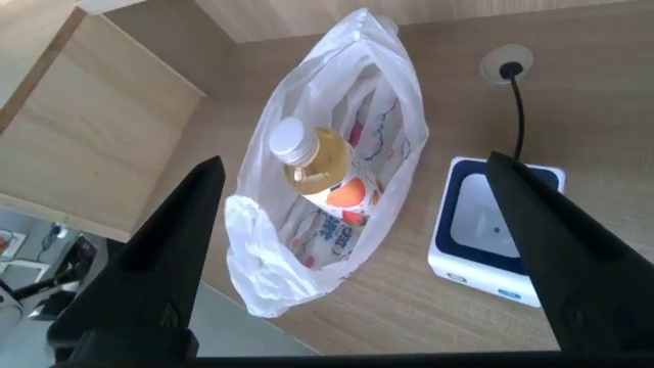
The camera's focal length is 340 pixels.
Q1. Looking at the bag at column 348, row 91 and the bottle, which would be longer if you measured them in real life?
A1. The bag.

Q2. in the photo, does the bag at column 348, row 91 have to go down or up to get to the bottle?
A2. Down.

Q3. Thinking about the bag at column 348, row 91, would the bottle need to go farther away from the camera or closer to the camera to end up in the same spot?
A3. Farther.

